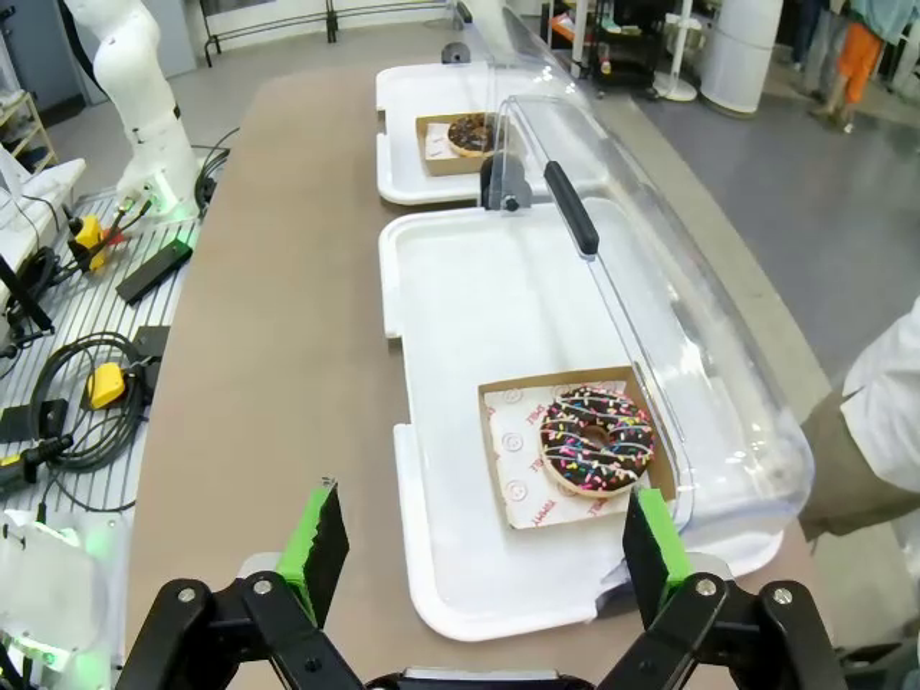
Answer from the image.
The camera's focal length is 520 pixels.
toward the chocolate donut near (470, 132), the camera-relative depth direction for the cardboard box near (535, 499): farther
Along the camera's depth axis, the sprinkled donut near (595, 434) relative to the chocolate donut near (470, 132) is closer.
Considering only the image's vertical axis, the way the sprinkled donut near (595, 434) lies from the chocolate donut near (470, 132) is down.
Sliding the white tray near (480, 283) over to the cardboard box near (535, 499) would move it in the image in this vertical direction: down.
